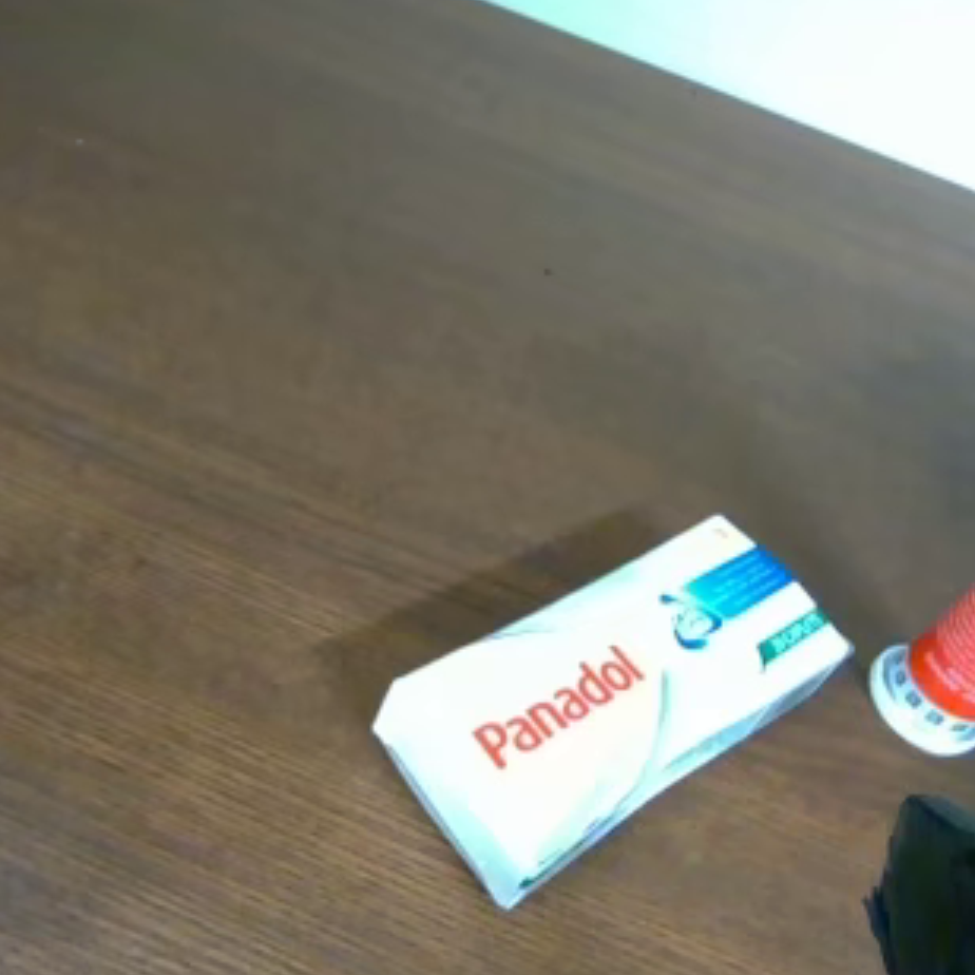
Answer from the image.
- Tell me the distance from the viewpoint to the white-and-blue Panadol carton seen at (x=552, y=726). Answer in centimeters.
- roughly 23.1 cm
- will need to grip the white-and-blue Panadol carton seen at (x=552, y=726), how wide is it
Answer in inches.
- roughly 1.9 in
